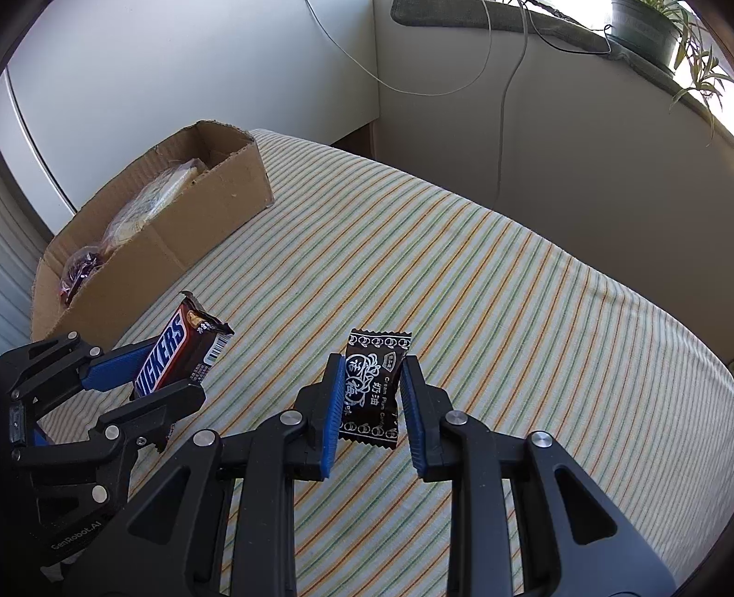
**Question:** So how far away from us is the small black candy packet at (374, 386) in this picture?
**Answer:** 113 mm

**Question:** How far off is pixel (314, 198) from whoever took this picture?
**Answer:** 230 mm

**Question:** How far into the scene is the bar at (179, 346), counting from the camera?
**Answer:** 104 mm

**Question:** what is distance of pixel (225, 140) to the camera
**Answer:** 228 mm

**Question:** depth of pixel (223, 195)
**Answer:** 184 mm

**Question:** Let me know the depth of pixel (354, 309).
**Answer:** 171 mm

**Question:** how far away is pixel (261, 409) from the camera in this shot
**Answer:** 142 mm

